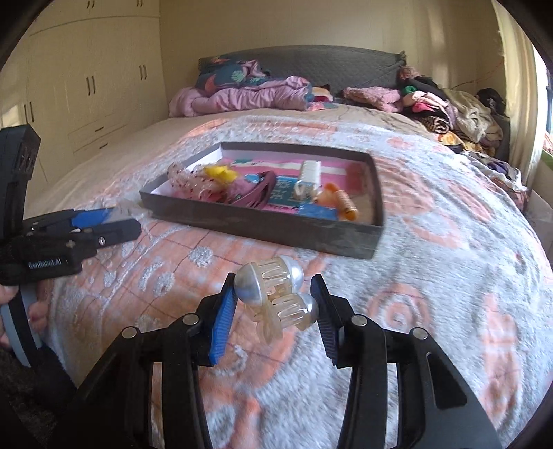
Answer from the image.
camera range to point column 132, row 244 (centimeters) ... 22.0
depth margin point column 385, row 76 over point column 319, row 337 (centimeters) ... 123.3
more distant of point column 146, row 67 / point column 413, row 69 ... point column 146, row 67
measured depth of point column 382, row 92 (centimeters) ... 122.2
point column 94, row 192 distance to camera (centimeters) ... 38.4
